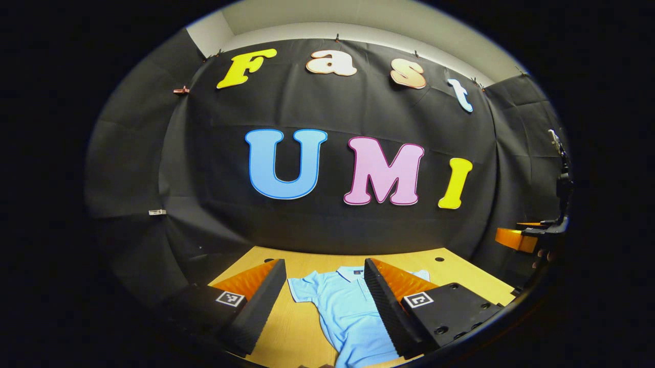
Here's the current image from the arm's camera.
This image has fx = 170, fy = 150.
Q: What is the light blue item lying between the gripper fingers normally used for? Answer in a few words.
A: Wearing on the upper body
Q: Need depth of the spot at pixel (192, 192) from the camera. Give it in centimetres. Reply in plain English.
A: The depth of the spot at pixel (192, 192) is 57.7 centimeters.
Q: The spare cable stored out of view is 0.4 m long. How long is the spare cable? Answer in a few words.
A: 0.4 m
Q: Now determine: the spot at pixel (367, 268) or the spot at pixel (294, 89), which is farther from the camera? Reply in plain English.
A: Of the spot at pixel (367, 268) and the spot at pixel (294, 89), the camera is farther from the spot at pixel (294, 89).
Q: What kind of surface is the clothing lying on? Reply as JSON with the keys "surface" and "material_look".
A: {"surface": "table", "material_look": "light wood"}
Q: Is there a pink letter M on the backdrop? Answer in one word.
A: Yes
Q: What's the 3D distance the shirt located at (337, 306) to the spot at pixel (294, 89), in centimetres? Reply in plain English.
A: The distance from the shirt located at (337, 306) to the spot at pixel (294, 89) is 92.1 centimeters.
